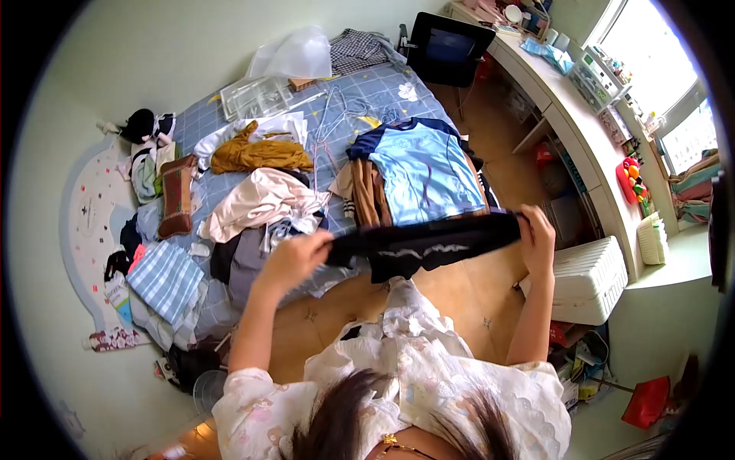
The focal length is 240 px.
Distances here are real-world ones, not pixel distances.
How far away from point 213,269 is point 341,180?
758mm

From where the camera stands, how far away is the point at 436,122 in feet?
3.438

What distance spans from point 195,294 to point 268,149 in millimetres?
835

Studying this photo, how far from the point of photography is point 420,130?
1029mm

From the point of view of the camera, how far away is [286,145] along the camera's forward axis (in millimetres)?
1054

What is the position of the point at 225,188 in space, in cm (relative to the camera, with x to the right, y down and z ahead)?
(-76.3, -23.1, 108.8)

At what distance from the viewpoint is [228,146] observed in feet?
3.398

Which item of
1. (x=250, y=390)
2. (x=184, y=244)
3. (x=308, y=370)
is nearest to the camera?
(x=250, y=390)

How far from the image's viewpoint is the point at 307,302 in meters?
1.408

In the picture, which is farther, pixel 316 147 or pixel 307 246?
pixel 316 147

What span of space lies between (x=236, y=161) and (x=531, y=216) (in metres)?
1.235

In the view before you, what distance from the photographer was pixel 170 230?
3.164 feet

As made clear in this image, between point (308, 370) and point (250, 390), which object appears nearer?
point (250, 390)

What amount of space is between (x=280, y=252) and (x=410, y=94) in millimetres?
1196

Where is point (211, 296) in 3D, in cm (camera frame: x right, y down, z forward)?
(-77.2, 31.6, 94.7)

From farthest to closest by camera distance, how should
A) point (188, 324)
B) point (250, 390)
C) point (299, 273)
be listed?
point (188, 324)
point (299, 273)
point (250, 390)

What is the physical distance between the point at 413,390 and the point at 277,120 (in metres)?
1.269

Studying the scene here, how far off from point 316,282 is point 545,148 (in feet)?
6.346

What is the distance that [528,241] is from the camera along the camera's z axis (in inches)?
12.75

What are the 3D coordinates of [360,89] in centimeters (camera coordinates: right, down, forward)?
(-4.0, -79.9, 115.6)

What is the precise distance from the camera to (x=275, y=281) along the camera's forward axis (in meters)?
0.334

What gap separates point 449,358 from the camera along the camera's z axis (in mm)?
273

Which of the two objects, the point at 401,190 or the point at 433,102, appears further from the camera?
the point at 433,102
